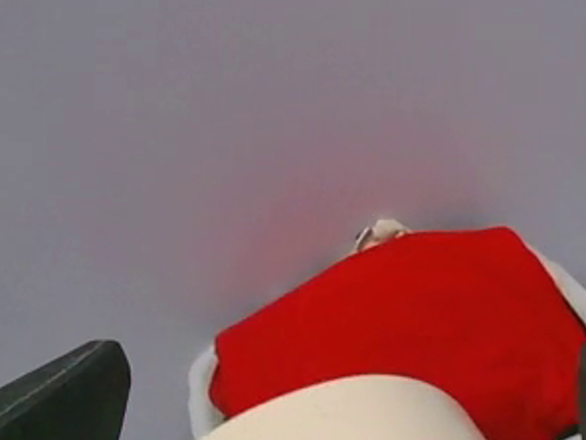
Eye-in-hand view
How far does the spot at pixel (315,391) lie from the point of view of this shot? Estimated at 424mm.
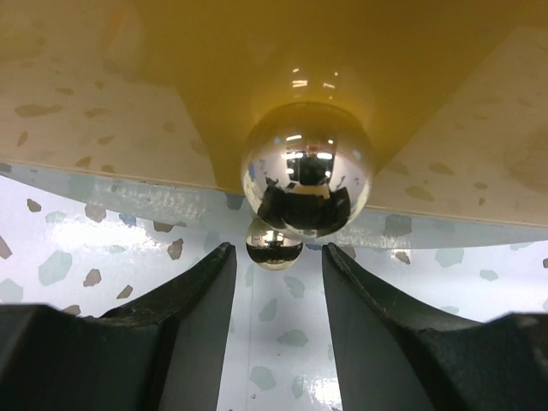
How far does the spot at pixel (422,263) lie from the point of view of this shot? Estimated at 205mm.
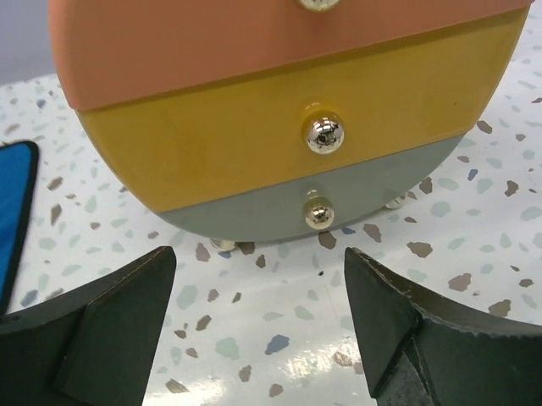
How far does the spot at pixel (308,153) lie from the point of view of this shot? Estimated at 194mm.
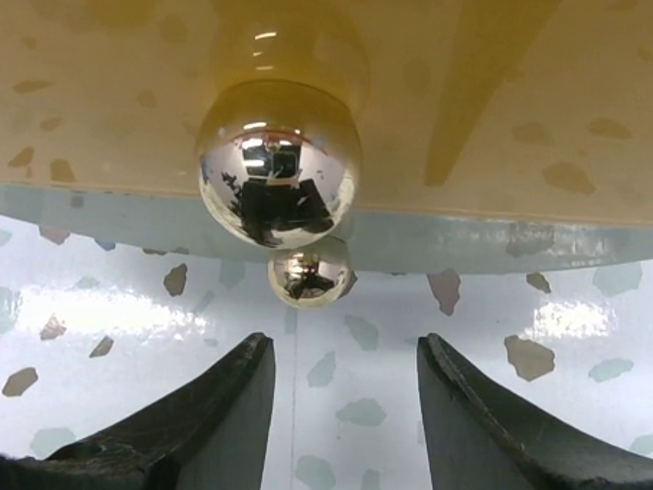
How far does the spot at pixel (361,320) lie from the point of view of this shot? Estimated at 209mm.
